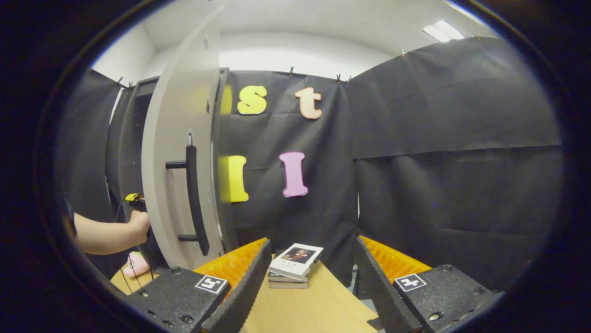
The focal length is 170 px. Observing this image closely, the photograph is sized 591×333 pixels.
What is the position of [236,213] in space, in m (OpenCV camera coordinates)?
(-0.355, 0.311, 0.944)

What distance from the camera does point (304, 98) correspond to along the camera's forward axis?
120.3cm

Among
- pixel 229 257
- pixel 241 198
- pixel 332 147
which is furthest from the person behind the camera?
pixel 332 147

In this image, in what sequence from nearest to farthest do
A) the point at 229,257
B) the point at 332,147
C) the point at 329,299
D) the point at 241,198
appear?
the point at 229,257 → the point at 329,299 → the point at 241,198 → the point at 332,147

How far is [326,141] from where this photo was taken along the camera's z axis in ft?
3.914

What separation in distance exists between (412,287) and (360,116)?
3.993 ft

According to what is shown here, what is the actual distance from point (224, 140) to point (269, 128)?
0.577 metres

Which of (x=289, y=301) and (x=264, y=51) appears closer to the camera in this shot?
(x=289, y=301)

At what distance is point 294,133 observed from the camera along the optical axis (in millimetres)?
1159

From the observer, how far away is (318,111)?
1.207 meters

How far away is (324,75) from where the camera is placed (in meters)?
1.282

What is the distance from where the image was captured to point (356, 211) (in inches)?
44.24

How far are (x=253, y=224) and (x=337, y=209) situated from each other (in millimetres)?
566

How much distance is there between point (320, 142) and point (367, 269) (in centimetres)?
111.4

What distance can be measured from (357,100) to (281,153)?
0.712 m

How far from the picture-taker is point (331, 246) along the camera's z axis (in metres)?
1.049

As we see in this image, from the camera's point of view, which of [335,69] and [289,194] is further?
[335,69]

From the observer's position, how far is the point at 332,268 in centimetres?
102.6

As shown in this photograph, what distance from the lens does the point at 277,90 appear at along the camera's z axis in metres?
1.184

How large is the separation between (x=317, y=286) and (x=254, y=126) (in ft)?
3.617

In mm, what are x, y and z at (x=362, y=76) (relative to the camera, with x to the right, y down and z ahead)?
(475, -763, 1037)

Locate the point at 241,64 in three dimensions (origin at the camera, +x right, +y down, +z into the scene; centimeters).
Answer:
(-47.2, -96.8, 114.2)
